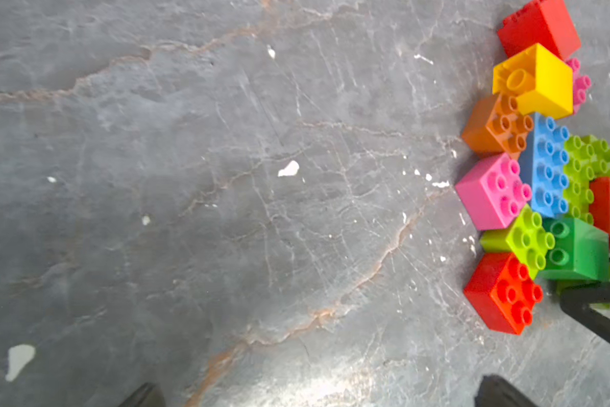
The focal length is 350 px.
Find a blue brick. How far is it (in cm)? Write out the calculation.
Position in the image: (542, 157)
Endpoints: (544, 116), (544, 216)
Apparent size = 216 - 116 = 100 px
Real size: about 6.2 cm
Depth = focal length * real size / apparent size = 350 * 6.2 / 100 = 21.7 cm
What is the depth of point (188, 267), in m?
0.138
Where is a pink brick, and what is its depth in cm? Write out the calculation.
Position in the image: (494, 195)
Endpoints: (466, 208), (519, 179)
Apparent size = sqrt((519 - 466)^2 + (208 - 179)^2) = 60 px
Real size: about 3.6 cm
Depth = focal length * real size / apparent size = 350 * 3.6 / 60 = 21.0 cm
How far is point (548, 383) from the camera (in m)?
0.229
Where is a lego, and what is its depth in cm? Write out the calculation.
Position in the image: (501, 291)
Endpoints: (480, 315), (528, 269)
Apparent size = sqrt((528 - 480)^2 + (315 - 269)^2) = 66 px
Real size: about 3.9 cm
Depth = focal length * real size / apparent size = 350 * 3.9 / 66 = 20.7 cm
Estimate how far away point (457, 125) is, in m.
0.221
